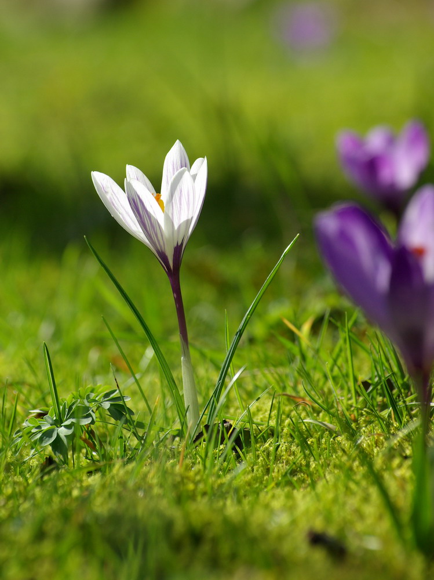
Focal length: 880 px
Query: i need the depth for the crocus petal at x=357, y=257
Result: Somewhere near 27.8 centimeters.
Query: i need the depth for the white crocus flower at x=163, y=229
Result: Somewhere near 32.6 centimeters.
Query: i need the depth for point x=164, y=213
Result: Somewhere near 32.2 centimeters.
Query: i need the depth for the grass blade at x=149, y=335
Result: Somewhere near 34.0 centimeters.
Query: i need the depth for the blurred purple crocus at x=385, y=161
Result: Somewhere near 46.6 centimeters.
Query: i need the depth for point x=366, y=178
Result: Somewhere near 46.5 centimeters.
